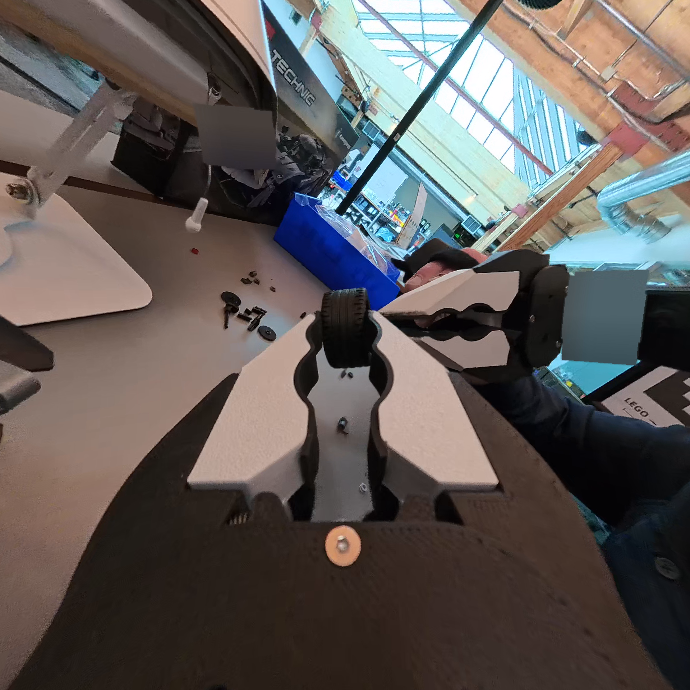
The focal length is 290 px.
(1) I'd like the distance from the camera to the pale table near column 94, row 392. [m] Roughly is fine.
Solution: About 0.18 meters.
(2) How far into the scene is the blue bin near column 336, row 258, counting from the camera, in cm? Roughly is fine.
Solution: About 59 centimeters.
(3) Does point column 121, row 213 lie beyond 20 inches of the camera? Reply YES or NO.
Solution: NO.
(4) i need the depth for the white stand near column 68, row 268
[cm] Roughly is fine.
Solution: About 23 centimeters.
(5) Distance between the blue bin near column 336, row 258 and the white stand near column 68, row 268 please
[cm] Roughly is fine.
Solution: About 43 centimeters.
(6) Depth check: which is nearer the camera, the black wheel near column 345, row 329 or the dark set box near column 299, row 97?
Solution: The black wheel.
